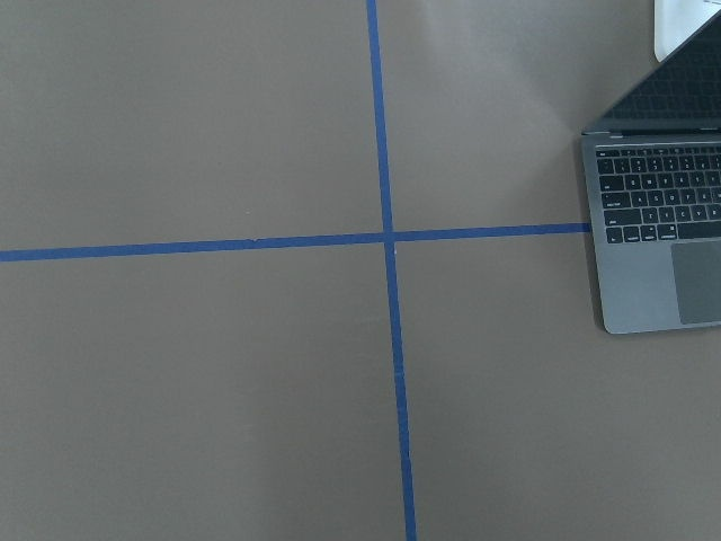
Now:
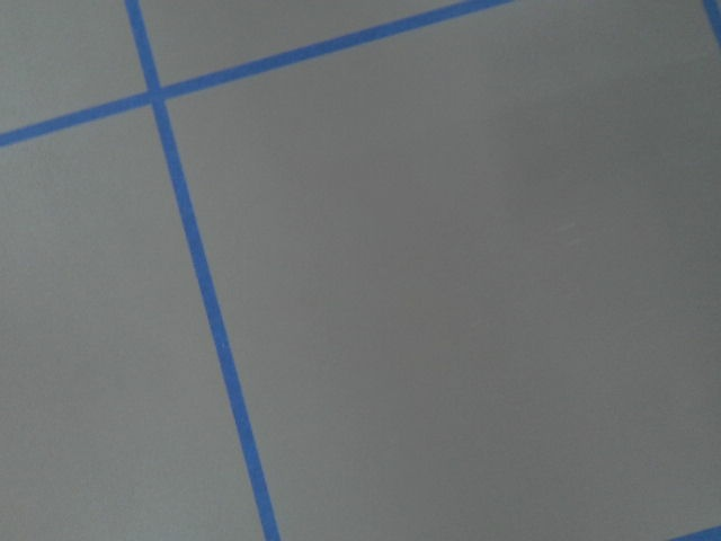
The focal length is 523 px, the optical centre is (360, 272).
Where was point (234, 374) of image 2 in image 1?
out of view
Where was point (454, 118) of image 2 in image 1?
[187, 327]
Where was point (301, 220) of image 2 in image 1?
[50, 379]
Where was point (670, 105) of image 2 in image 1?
[344, 351]
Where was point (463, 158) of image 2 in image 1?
[186, 358]
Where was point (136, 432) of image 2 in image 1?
out of view
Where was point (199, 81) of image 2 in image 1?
[0, 254]
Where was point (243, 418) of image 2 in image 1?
out of view
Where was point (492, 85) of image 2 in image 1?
[222, 308]
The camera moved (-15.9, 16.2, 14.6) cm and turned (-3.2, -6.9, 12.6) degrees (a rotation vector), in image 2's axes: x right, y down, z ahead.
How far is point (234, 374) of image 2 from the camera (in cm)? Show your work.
In image 1: out of view, so can't triangulate
Depth by eye ≈ 36.8 cm
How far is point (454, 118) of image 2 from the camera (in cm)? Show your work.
In image 1: (187, 327)
Lens distortion: small
With the camera's turn undone = (187, 327) rotated by (3.2, 6.9, -12.6) degrees = (267, 325)
Shift in y = 325 - 118 = 207 px
Pixels from centre = 325 - 272 = 53 px
Depth = (focal length × move down - pixels from centre × move ahead) / shift = (523 × 16.2 - 53 × 14.6) / 207 = (8472.6 - 773.8) / 207 = 7698.8 / 207 = 37.2 cm
